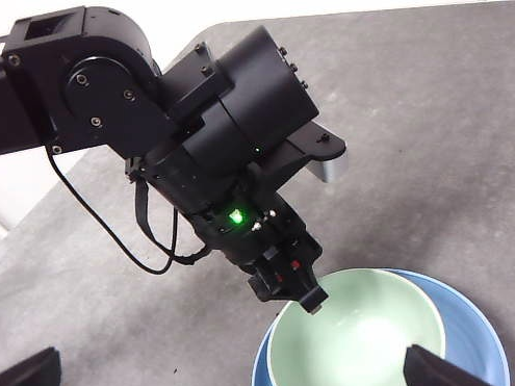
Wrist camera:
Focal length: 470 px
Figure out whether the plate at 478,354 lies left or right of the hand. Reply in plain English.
From the hand's current position, the plate at 478,354 is to the right.

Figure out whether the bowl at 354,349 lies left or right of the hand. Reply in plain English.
From the hand's current position, the bowl at 354,349 is to the right.

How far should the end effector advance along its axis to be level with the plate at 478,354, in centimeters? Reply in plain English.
Counting only the direction the gripper points, the plate at 478,354 is ahead of the jaw tips by 20.3 centimeters.

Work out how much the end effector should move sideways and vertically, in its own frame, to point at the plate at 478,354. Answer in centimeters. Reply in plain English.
The alignment correction needed for the plate at 478,354 in gripper coordinates is 18.8 centimeters right and 13.4 centimeters down.

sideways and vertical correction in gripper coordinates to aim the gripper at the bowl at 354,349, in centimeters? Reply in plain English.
The in-plane displacement from the gripper axis to the bowl at 354,349 amounts to 10.6 centimeters right and 15.8 centimeters down.

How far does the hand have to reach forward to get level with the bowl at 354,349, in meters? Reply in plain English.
The along-axis distance from the fingertips to the bowl at 354,349 works out to 0.244 meters.

